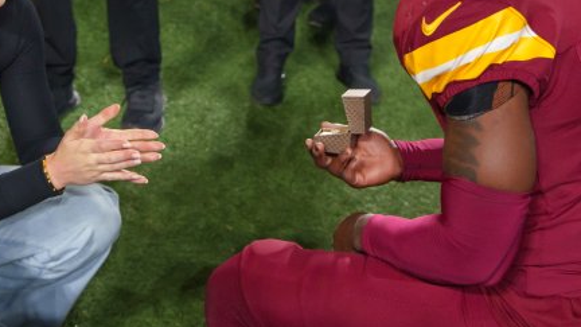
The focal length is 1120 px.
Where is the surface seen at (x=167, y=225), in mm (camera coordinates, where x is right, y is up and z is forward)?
(-360, -181, 3264)

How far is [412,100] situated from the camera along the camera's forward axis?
4.01 metres

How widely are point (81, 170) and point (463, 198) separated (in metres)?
0.85

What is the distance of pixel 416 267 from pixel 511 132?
308 millimetres

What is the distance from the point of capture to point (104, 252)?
260cm

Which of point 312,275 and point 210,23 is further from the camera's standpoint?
point 210,23

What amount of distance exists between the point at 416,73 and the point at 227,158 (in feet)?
6.16

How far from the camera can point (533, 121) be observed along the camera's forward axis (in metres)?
1.77

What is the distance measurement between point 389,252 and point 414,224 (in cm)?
8

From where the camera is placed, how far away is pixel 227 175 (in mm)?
3504

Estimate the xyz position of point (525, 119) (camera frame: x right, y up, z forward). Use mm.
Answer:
(356, 68, 1719)

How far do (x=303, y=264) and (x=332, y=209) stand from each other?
1.38 m

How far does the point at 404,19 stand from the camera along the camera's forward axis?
1.76m

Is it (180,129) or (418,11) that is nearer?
(418,11)

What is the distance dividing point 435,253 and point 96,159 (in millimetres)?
746

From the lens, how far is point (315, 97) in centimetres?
395

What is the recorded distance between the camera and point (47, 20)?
3502 millimetres

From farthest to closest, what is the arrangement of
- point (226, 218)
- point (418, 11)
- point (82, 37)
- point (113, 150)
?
point (82, 37), point (226, 218), point (113, 150), point (418, 11)

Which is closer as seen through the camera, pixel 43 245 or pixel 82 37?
pixel 43 245

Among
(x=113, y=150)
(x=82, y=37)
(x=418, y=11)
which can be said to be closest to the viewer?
(x=418, y=11)

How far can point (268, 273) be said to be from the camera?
2.03 meters

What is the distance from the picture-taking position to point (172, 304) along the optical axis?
296cm

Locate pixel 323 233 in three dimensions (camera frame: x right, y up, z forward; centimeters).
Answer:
(10, -21, 330)
